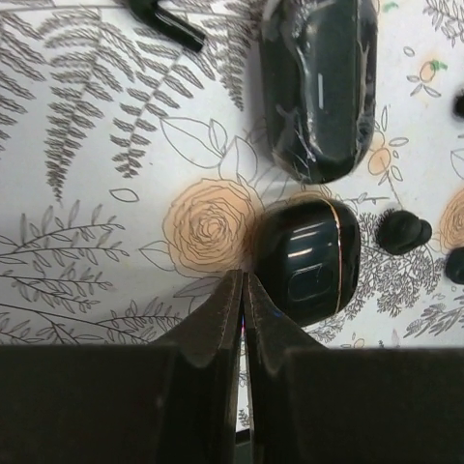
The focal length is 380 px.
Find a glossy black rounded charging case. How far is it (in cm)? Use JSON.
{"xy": [307, 241], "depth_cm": 13.9}
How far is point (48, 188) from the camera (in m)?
0.12
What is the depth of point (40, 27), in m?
0.10
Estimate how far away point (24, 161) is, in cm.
11.1
